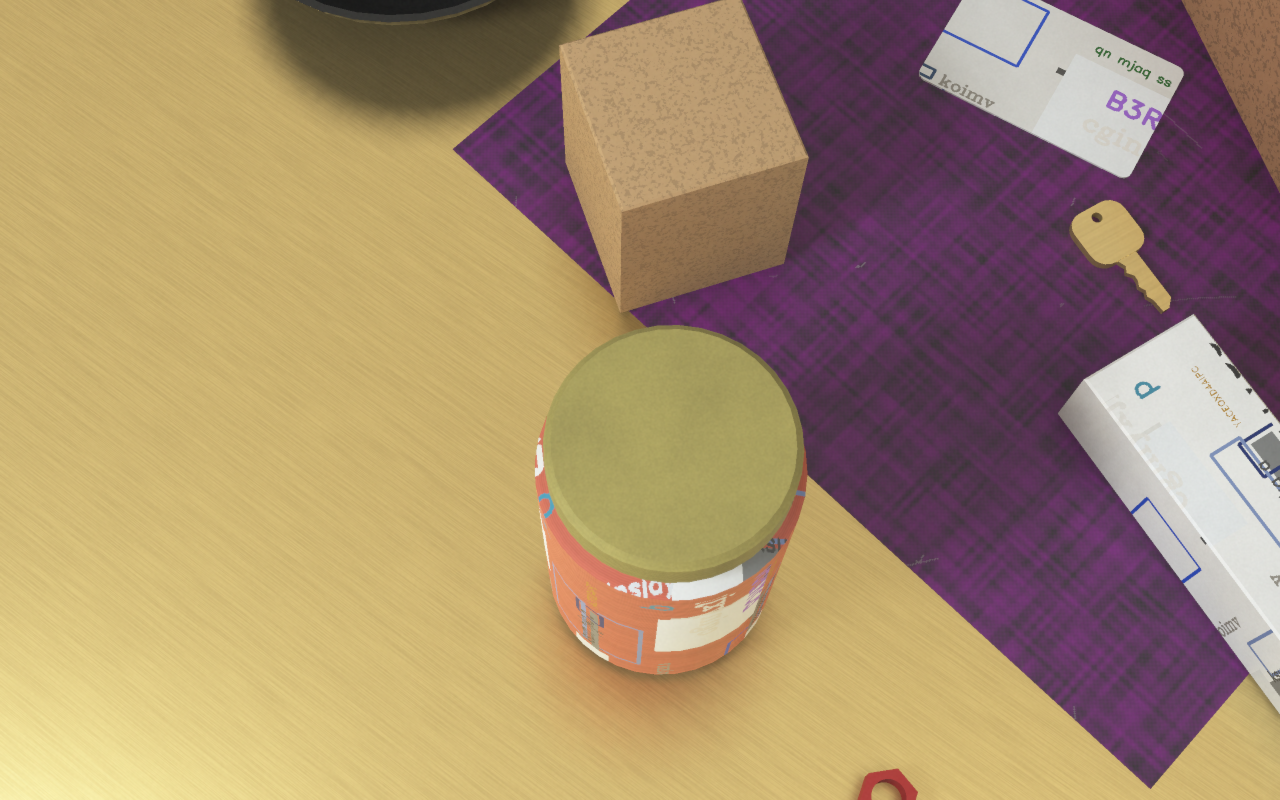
Comparing how far the box at [680, 151] and the key at [1117, 247] are from the camera, the farther is the key.
The card at [1054, 78] sits 58.6 cm from the camera.
Comparing the jar at [668, 495] and point [435, 203], the smaller distance from the camera belongs to the jar at [668, 495].
Point [1038, 64] appears at a camera distance of 58.9 cm.
The jar at [668, 495] and the card at [1054, 78] sit about 28.0 cm from each other.
The scene depth at point [1253, 463] is 49.9 cm.
